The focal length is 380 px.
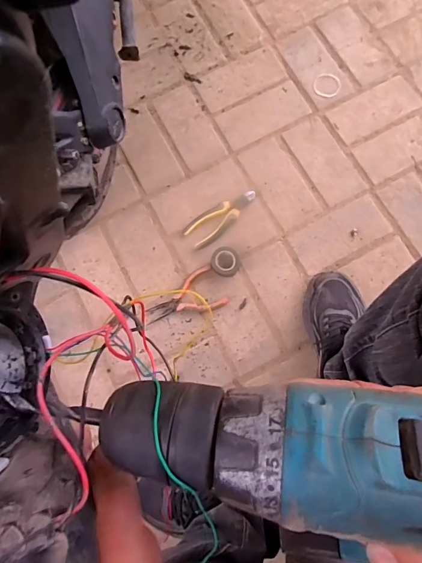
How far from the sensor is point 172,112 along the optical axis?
78.5 centimetres

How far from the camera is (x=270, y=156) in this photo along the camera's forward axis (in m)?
0.764

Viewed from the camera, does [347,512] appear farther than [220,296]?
No

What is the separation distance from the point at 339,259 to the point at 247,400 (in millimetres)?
613

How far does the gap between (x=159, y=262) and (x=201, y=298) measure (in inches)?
4.24

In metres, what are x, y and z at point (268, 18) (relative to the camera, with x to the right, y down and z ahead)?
(0.123, -0.562, 0.815)

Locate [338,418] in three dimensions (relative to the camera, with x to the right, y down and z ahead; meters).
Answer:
(0.044, 0.047, 0.131)

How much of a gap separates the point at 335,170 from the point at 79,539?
0.749 metres

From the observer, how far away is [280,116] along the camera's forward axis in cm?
78.2

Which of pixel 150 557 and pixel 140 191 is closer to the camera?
pixel 150 557

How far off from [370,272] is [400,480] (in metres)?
0.635

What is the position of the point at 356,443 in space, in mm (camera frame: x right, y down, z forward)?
(47, 53, 124)

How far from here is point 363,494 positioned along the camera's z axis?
0.120 meters

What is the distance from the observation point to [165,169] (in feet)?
2.487

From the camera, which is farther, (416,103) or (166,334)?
(416,103)

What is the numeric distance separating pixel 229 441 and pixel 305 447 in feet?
0.088

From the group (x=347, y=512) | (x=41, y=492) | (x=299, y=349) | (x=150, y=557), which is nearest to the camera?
(x=347, y=512)

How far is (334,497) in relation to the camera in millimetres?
123

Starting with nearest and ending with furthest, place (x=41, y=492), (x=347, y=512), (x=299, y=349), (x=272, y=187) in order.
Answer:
(x=347, y=512)
(x=41, y=492)
(x=299, y=349)
(x=272, y=187)

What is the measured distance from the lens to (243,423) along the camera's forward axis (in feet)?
0.453

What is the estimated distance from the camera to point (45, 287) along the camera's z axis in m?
0.706

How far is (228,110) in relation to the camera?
0.780 metres

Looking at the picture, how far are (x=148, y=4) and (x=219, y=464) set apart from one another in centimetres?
98.1
